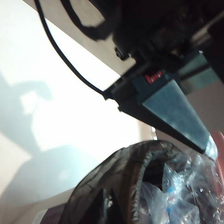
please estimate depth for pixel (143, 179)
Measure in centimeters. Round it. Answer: 28 cm
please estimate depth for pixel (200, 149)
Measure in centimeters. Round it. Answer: 16 cm
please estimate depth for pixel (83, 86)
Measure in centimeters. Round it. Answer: 62 cm
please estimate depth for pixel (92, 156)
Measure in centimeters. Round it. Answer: 54 cm
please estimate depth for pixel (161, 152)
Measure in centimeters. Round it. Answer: 25 cm
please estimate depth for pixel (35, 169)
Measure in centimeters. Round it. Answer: 41 cm
